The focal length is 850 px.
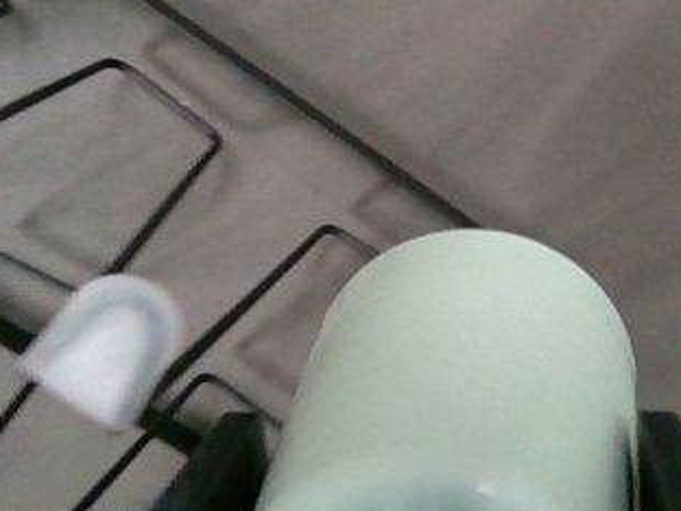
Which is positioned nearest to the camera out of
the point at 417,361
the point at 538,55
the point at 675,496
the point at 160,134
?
the point at 675,496

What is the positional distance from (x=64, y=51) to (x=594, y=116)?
17.9 cm

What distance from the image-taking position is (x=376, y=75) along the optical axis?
0.927 ft

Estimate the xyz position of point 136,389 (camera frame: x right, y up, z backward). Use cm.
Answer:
(-3.3, -2.2, -15.3)

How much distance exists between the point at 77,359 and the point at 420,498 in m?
0.064

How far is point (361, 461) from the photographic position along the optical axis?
0.125 meters

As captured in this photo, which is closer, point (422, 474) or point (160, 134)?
point (422, 474)

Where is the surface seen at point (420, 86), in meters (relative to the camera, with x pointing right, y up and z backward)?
(0.027, 0.057, -0.282)

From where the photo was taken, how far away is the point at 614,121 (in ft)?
0.914

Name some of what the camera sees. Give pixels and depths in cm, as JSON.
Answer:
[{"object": "pale green cup", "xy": [450, 455], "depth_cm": 12.2}]

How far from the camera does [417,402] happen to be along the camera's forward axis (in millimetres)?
135

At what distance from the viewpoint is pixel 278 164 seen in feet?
0.977

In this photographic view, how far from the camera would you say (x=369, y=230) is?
0.303 m

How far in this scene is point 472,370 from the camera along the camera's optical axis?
0.141 metres

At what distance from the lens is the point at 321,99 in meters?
0.288

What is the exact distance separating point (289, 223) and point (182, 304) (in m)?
0.050

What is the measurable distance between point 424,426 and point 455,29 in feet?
0.585

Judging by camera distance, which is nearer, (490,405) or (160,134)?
(490,405)
